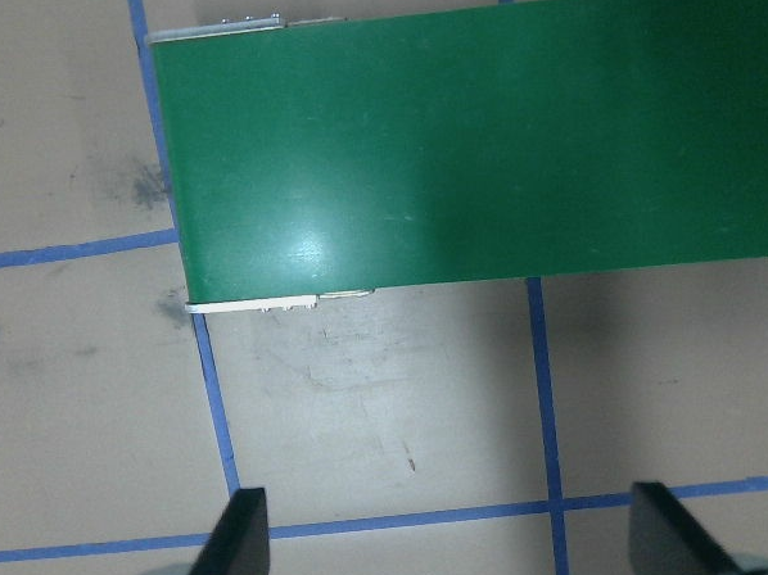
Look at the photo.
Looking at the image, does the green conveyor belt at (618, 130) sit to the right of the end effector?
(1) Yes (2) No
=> 1
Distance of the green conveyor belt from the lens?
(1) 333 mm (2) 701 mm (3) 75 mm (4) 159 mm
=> 1
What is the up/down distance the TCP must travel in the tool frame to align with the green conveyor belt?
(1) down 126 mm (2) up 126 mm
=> 2
